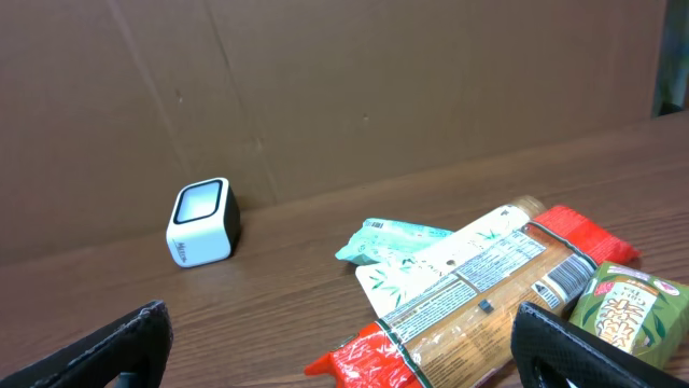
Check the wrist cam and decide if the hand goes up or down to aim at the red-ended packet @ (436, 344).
Down
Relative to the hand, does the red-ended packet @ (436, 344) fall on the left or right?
Right
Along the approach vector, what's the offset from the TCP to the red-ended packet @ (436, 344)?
Approx. 10.9 cm
